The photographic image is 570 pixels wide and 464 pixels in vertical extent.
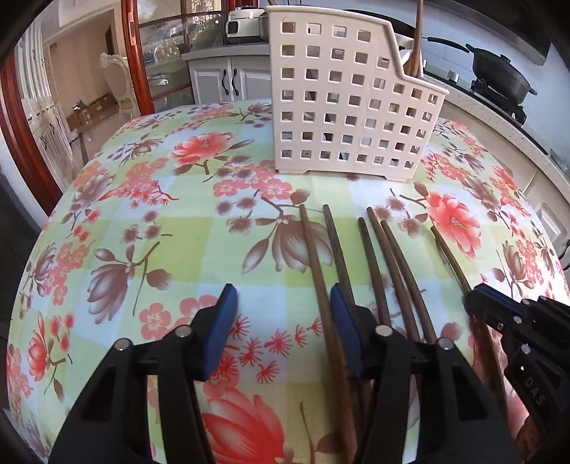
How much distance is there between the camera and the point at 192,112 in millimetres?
322

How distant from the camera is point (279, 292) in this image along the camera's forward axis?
0.132 metres

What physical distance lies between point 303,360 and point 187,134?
0.299 metres

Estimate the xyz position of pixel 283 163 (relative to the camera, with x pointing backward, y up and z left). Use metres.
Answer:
(-0.190, 0.063, 0.001)

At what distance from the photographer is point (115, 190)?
0.644 feet

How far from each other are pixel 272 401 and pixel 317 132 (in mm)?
188

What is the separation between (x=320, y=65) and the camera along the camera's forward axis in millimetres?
118

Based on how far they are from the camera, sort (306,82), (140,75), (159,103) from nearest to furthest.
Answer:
(306,82) < (140,75) < (159,103)

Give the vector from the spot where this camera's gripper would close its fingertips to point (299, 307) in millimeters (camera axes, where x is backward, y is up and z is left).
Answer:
(5, -8, -9)

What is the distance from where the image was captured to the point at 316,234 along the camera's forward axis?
15.9 cm

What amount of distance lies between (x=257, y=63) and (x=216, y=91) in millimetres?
334

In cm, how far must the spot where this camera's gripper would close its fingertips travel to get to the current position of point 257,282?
1.8

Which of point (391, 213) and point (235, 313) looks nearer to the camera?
point (235, 313)

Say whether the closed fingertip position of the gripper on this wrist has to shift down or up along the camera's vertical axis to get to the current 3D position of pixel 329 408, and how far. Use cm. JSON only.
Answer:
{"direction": "down", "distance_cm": 5.7}

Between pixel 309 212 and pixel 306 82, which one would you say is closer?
pixel 306 82

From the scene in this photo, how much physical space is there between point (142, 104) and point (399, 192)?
133.5 cm

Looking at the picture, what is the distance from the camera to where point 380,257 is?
147 mm

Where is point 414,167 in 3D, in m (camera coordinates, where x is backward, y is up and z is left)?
(-0.183, 0.066, -0.128)

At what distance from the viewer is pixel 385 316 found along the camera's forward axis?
118mm

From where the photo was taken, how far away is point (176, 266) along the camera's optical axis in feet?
0.461

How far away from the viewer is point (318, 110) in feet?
0.485

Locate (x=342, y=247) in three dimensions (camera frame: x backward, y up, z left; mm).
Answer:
(-152, -9, -41)

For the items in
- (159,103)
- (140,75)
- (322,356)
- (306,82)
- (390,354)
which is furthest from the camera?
(159,103)

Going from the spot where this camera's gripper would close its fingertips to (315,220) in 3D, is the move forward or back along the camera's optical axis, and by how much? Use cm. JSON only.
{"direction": "forward", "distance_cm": 3.6}

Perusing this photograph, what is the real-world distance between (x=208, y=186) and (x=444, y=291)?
21.8cm

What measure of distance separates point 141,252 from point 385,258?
7.26 inches

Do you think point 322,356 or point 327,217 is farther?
point 327,217
